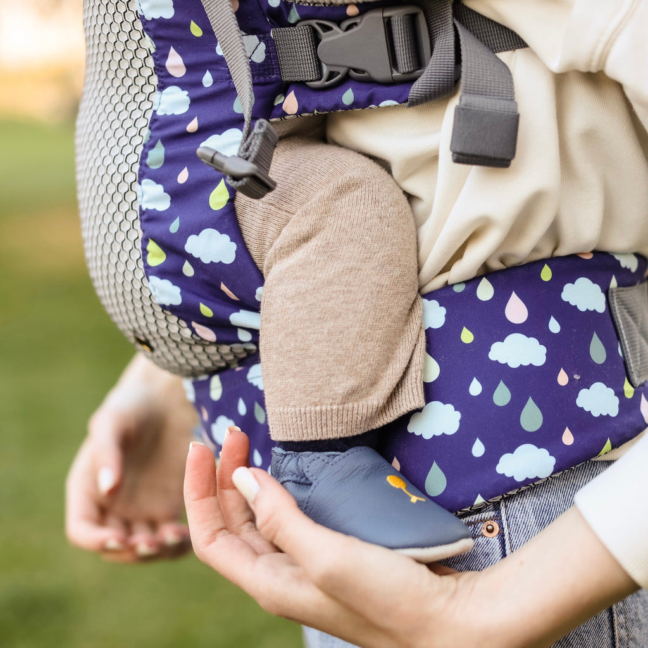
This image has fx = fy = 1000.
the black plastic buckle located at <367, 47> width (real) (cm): 3.8
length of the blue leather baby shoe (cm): 11.6
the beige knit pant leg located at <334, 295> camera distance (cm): 54.8
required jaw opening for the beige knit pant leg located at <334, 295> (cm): 8.7
